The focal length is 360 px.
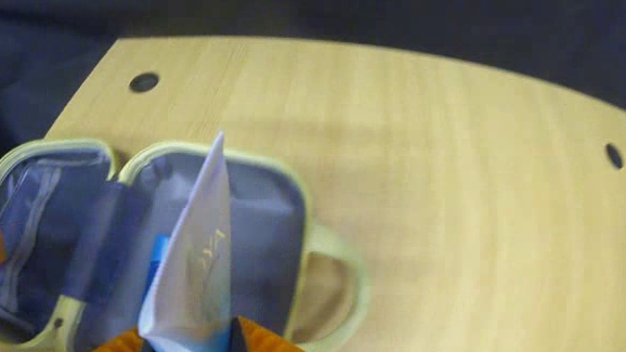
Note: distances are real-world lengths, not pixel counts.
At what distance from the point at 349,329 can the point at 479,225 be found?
239 mm

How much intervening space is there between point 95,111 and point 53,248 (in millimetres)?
292

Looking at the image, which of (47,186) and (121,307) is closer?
(121,307)

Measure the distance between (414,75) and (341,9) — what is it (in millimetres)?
167

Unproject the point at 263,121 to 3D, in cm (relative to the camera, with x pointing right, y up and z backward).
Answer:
(-6.7, 8.6, -47.9)

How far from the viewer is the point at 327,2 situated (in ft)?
1.441

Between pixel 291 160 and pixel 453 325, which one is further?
pixel 291 160

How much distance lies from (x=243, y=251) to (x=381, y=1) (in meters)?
0.408

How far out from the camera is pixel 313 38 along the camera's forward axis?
1.761ft

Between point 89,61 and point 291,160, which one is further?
point 89,61

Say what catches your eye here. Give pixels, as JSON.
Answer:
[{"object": "tube", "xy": [196, 263]}]

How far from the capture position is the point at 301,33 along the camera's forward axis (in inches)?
20.37

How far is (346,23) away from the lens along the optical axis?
0.479 metres

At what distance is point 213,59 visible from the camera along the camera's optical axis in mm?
548

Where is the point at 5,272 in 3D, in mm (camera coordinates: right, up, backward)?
(-351, -140, -277)

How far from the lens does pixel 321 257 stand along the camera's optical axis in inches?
14.94

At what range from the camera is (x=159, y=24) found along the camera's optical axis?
1.642 feet

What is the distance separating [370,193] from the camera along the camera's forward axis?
42.5 cm
